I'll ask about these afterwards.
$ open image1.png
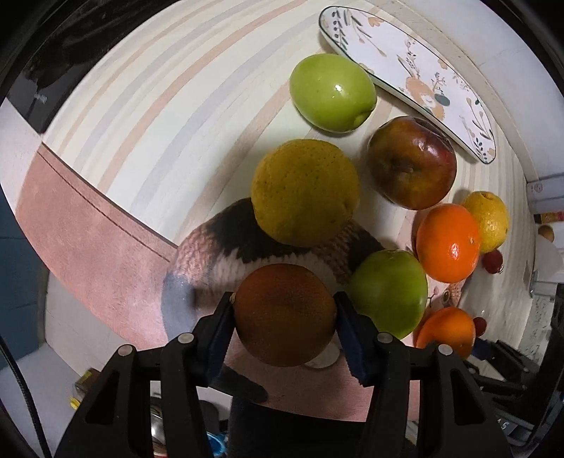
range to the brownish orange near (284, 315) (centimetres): 9
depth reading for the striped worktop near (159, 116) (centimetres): 10
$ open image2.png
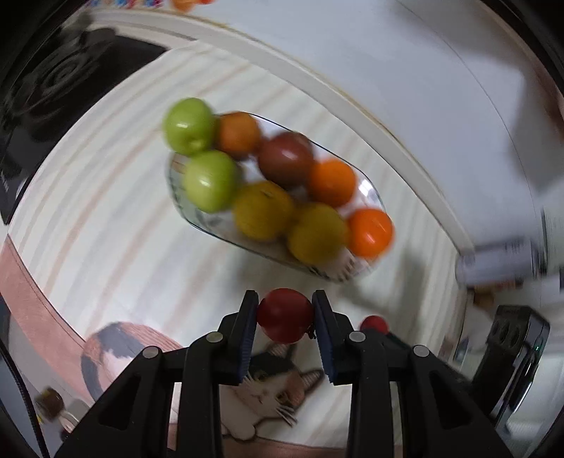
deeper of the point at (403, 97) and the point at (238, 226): point at (403, 97)
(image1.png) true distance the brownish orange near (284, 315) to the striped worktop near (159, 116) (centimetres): 14
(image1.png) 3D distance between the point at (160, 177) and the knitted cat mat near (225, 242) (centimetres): 5
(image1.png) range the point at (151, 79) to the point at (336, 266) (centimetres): 18
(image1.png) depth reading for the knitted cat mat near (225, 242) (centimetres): 11
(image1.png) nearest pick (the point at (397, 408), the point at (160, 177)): point at (397, 408)
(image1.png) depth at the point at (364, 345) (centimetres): 7
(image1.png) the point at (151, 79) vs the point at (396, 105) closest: point at (151, 79)
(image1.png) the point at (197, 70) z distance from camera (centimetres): 11
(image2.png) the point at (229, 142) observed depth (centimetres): 19
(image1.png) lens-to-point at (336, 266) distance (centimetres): 12
